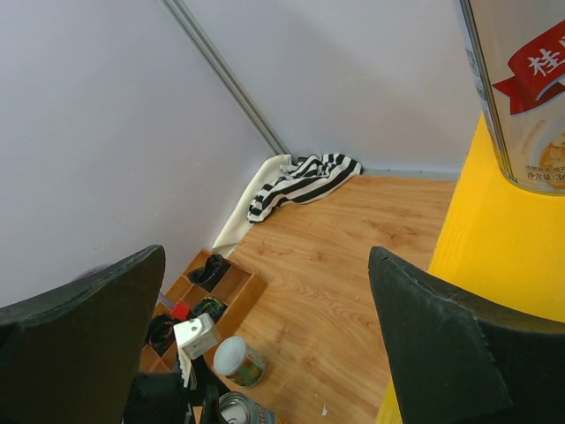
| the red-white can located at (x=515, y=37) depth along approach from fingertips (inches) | 1.7 |
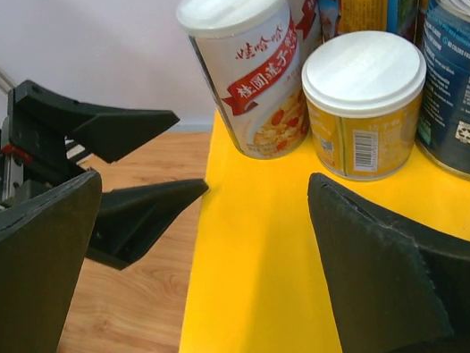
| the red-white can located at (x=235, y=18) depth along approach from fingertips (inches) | 3.3 |
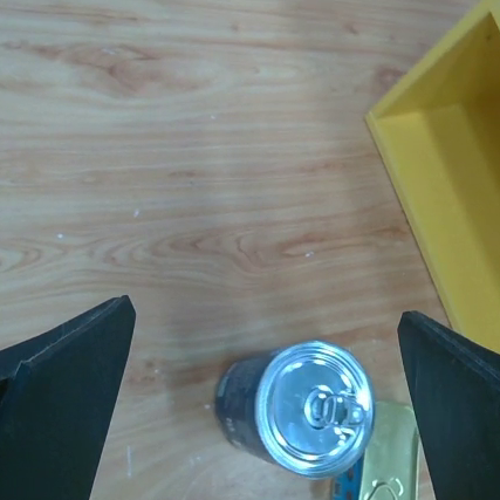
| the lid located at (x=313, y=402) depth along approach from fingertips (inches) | 1.5 |
